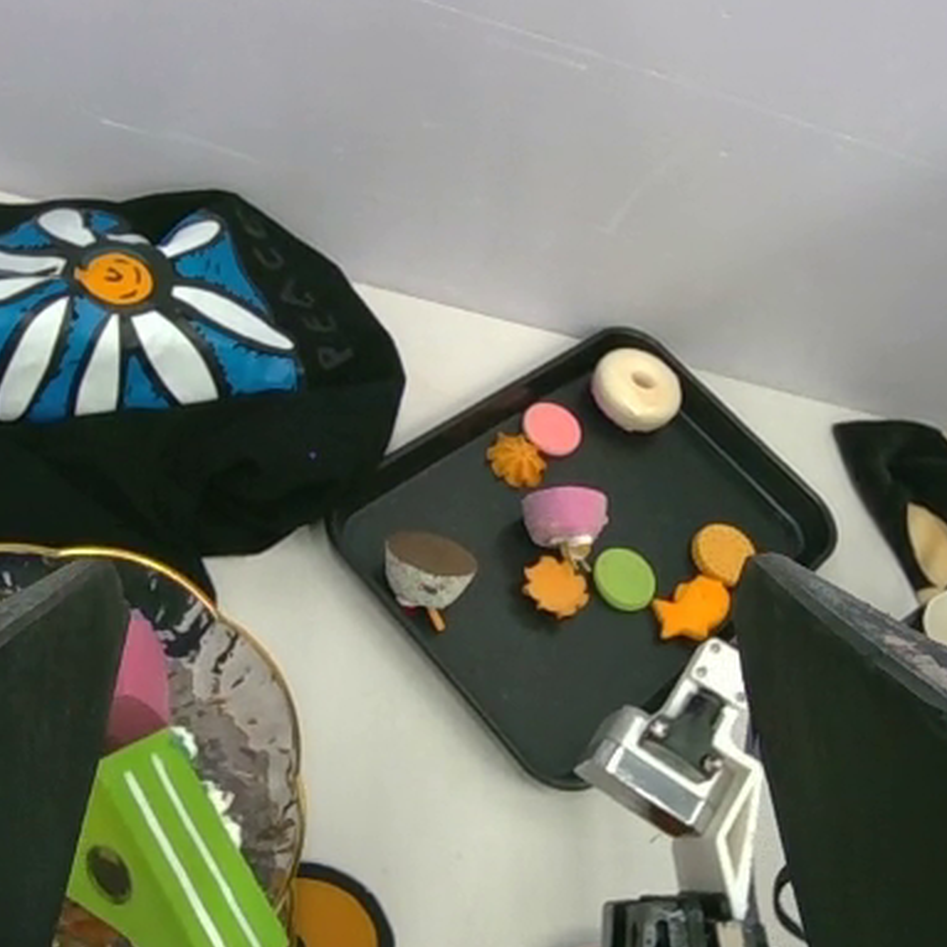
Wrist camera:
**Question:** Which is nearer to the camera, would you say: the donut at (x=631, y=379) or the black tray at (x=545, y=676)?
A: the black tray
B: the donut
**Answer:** A

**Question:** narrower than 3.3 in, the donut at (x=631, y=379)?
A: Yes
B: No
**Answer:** A

